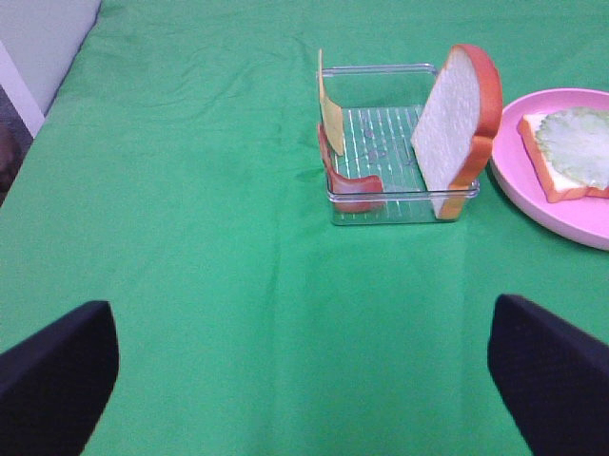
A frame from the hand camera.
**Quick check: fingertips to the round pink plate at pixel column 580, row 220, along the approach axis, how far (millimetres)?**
about 302mm

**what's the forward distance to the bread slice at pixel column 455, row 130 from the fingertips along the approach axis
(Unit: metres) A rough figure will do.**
about 0.30m

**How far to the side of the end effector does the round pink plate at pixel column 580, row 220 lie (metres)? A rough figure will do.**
right by 0.26m

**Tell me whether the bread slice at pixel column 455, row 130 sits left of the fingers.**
no

